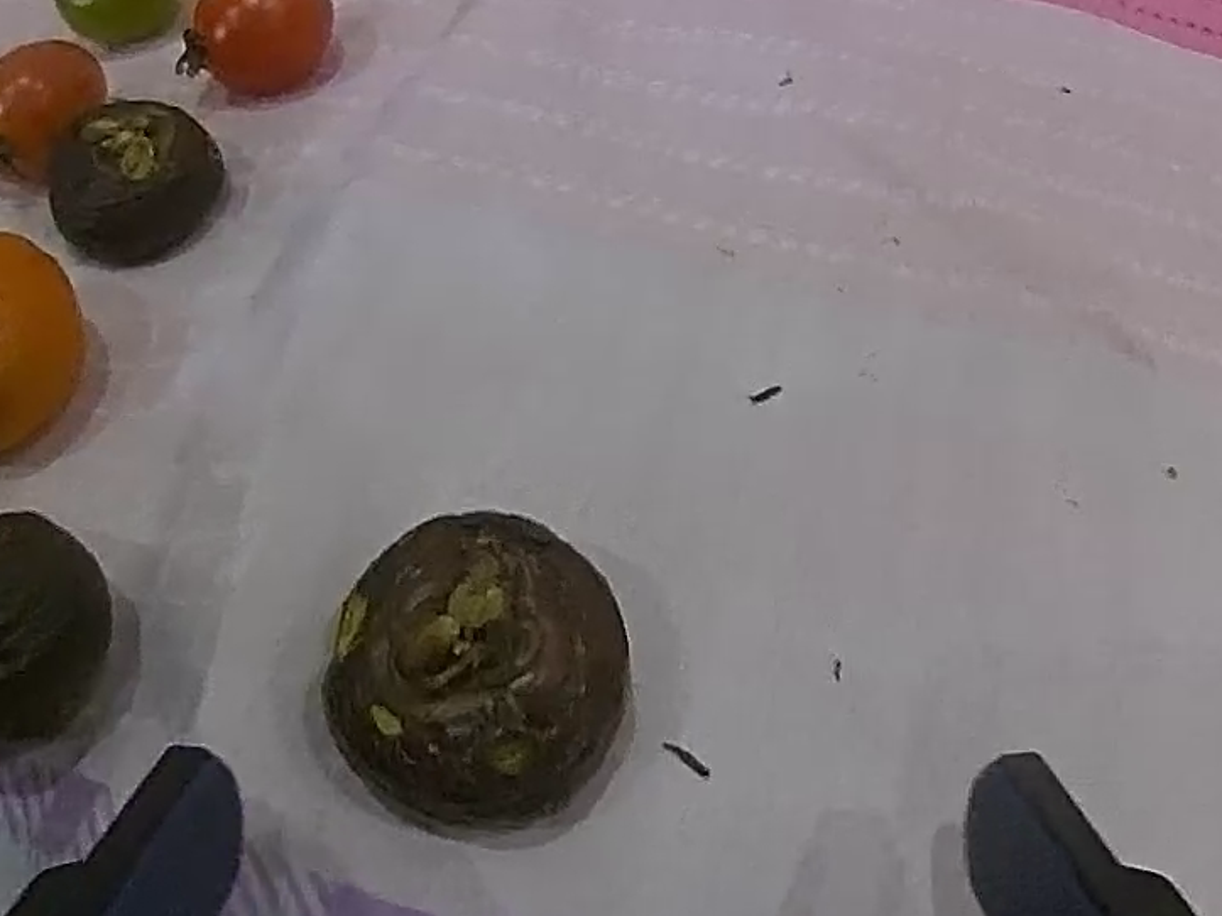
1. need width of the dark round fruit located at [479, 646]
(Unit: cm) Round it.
~4 cm.
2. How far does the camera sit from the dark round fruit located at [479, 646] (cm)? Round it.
~13 cm.
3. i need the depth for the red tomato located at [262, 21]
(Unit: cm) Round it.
~20 cm.
